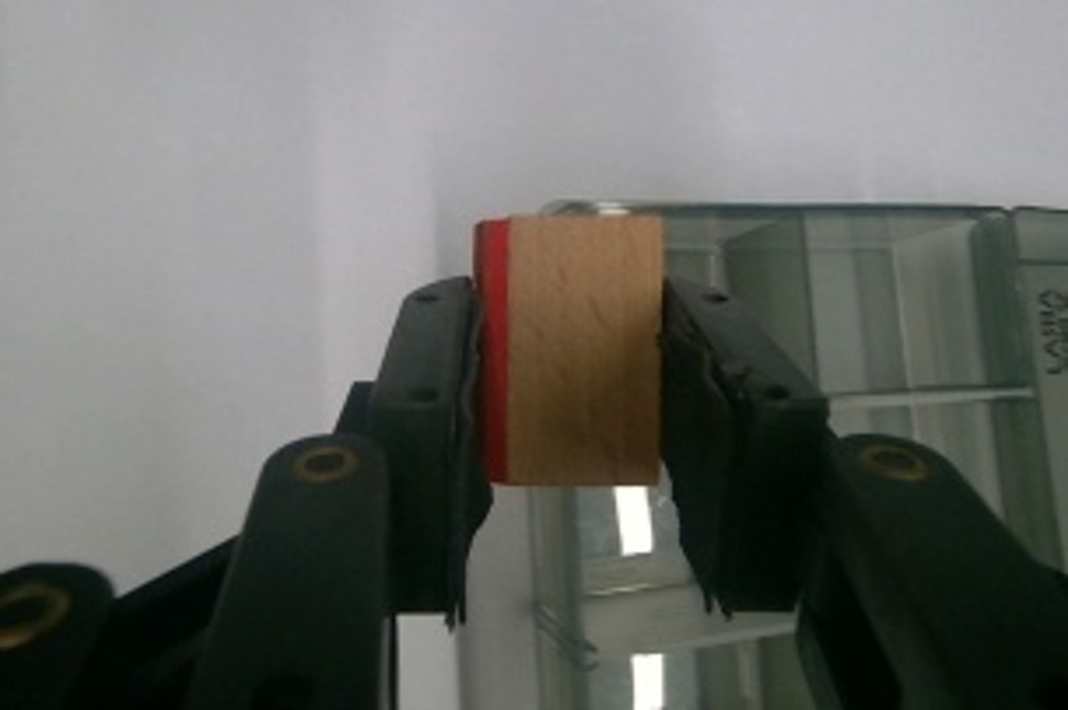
Q1. Would you mind estimating how wide the small wooden block is? Answer in cm. Roughly is fine.
A1. 2

Q2. Please tell me how long the small wooden block is. Answer in cm. Roughly is fine.
A2. 3

Q3. How far into the scene is the small wooden block, counting from the camera? Answer in cm. Roughly is fine.
A3. 8

